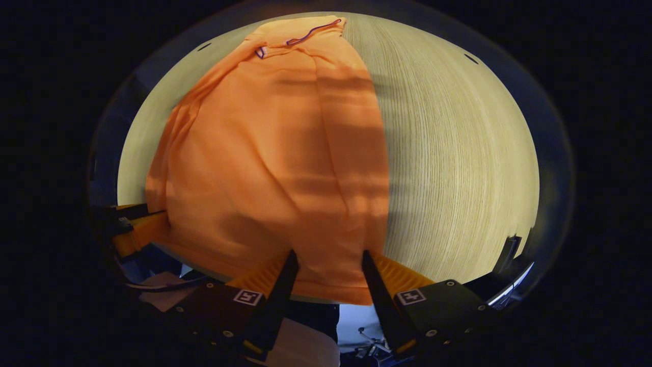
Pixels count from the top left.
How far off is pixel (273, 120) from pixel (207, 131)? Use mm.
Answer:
approx. 84mm
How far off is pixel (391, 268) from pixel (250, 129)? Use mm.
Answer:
approx. 180mm
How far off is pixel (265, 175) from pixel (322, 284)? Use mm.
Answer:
approx. 129mm
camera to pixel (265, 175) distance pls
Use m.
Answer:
approx. 0.132m
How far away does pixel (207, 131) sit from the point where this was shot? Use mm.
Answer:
approx. 135mm
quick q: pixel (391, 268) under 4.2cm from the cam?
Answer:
no
